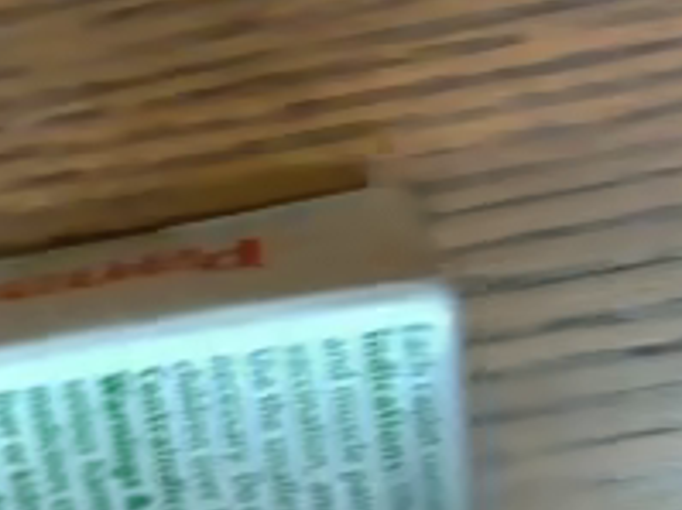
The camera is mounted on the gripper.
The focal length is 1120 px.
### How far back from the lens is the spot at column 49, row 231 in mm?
It's about 86 mm away.

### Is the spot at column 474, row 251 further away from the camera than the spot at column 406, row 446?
Yes

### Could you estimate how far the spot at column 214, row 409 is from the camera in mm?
Around 69 mm.

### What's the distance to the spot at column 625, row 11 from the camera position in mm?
That's 87 mm.

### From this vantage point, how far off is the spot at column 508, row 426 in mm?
The camera is 97 mm from the spot at column 508, row 426.

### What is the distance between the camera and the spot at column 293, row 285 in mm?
71 mm.

